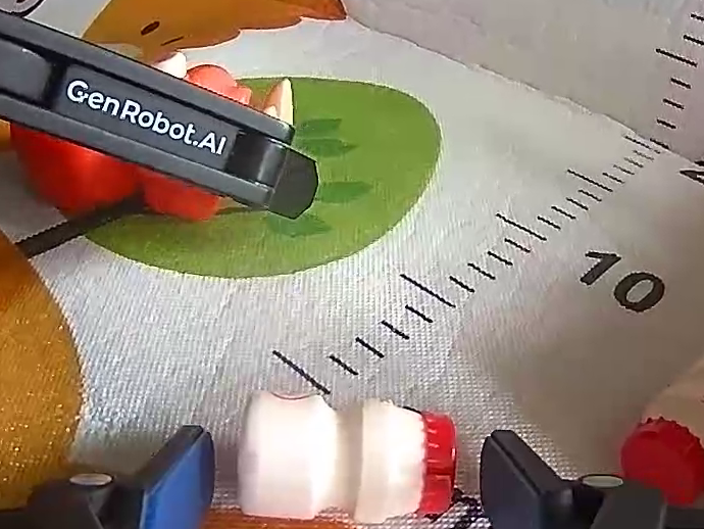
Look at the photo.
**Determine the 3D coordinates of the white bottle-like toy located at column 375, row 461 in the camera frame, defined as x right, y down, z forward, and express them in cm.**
[0.6, 3.5, 13.4]

